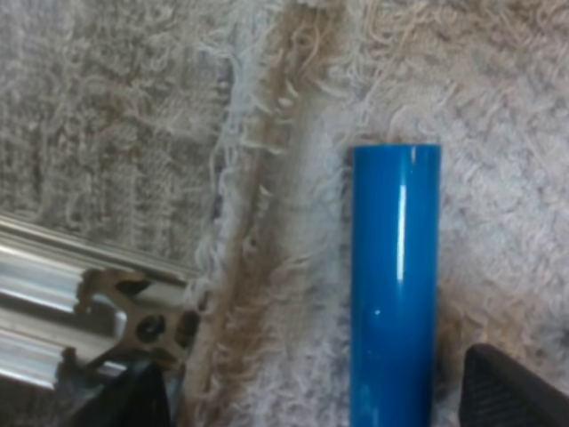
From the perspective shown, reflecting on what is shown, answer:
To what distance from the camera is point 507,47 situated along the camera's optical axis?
0.382 ft

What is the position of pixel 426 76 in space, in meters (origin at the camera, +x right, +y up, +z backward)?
(0.028, 0.032, -0.117)

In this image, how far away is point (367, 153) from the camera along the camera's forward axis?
0.354 ft

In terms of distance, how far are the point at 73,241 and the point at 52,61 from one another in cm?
3.9

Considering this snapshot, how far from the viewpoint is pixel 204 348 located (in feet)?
0.41

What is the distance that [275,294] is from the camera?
124 millimetres

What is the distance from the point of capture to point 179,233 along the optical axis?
123 millimetres

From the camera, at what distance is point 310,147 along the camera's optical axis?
0.393 feet

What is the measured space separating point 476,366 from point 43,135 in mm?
101

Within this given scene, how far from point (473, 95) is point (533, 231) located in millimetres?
33

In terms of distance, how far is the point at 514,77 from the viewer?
0.12 meters

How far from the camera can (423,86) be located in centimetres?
11.8

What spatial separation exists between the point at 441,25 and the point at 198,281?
77 millimetres

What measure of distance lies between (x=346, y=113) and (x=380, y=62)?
0.01 m

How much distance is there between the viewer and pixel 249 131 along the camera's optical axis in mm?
119

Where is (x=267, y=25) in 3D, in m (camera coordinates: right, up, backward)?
(-0.006, 0.042, -0.116)

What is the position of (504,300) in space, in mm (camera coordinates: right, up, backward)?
(47, -17, -124)

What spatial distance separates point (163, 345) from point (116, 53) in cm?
6.4
